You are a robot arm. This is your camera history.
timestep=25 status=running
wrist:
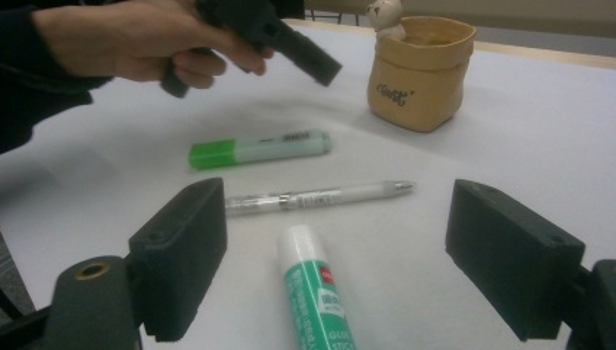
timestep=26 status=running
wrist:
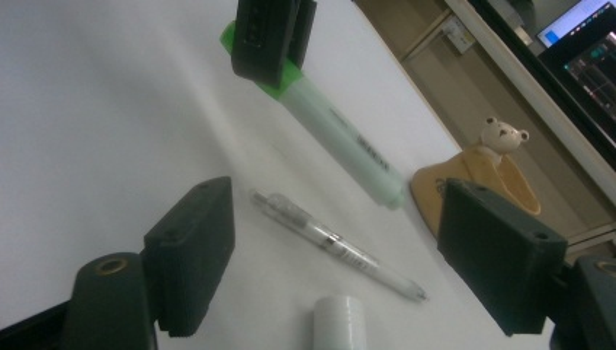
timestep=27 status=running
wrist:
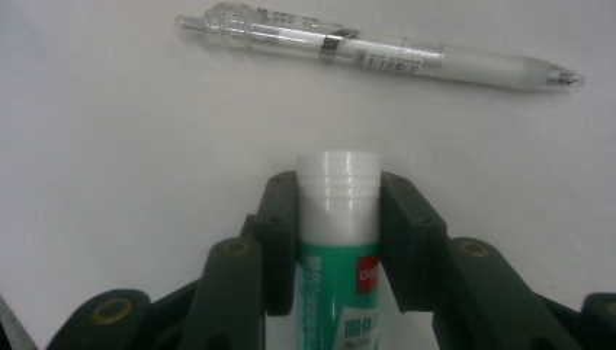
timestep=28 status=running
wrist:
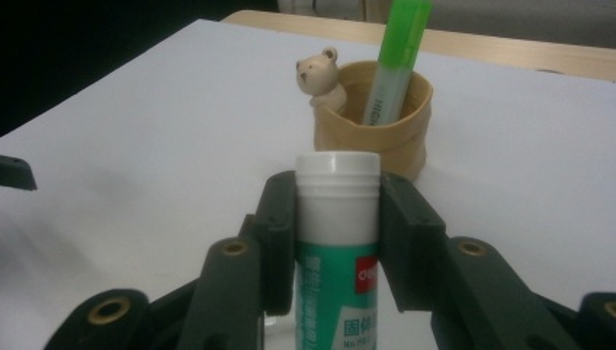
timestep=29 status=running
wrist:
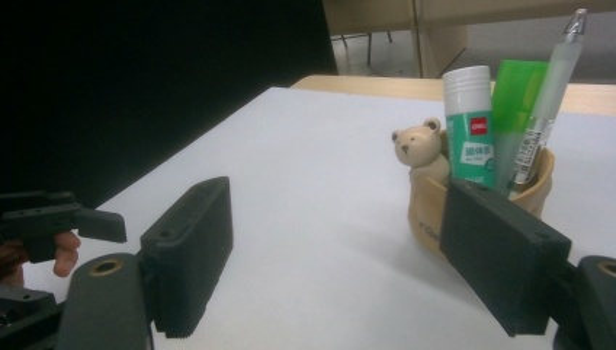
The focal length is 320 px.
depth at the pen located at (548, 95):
17 cm.
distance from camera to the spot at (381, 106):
44 cm.
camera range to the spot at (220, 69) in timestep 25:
27 cm.
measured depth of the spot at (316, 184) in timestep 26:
23 cm.
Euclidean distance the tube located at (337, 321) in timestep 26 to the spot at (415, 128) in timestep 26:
32 cm.
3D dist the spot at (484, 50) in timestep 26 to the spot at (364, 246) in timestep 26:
160 cm.
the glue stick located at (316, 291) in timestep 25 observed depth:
15 cm.
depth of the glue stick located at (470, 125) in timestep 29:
18 cm.
